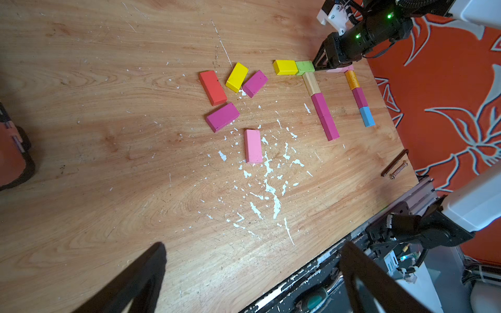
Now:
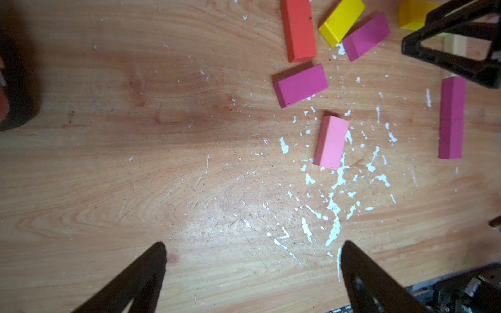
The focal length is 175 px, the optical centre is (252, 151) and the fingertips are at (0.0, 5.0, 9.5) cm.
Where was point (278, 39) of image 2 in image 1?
[202, 95]
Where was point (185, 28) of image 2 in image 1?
[140, 100]
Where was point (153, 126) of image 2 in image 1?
[126, 163]
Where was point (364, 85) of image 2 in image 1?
[264, 109]
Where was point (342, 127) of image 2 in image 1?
[257, 134]
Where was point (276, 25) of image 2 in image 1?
[199, 88]
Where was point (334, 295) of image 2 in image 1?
[294, 257]
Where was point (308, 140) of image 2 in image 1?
[238, 148]
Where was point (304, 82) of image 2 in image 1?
[224, 114]
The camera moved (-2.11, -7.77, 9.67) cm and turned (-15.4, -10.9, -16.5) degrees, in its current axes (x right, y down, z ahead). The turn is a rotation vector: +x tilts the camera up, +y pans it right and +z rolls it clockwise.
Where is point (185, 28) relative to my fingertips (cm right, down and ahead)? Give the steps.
In image 1: (140, 100)
Lens distortion: small, but non-square pixels can throw off triangulation
Depth by eye ≈ 17.7 cm
Right of the camera ≈ -6.8 cm
Down from the camera ≈ -11.6 cm
From the fingertips = (right, down, depth) − fingertips = (-6.8, -11.6, 17.7) − (0.0, 5.0, 9.5) = (-6.8, -16.6, 8.2) cm
Would closing now pinch that exact spot? no
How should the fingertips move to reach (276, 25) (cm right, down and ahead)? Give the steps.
In image 1: (199, 88)
Lens distortion: small, but non-square pixels can throw off triangulation
Depth by eye ≈ 20.1 cm
Right of the camera ≈ 2.7 cm
Down from the camera ≈ -13.5 cm
From the fingertips = (right, down, depth) − fingertips = (2.7, -13.5, 20.1) − (0.0, 5.0, 9.5) = (2.7, -18.5, 10.6) cm
Would closing now pinch that exact spot? no
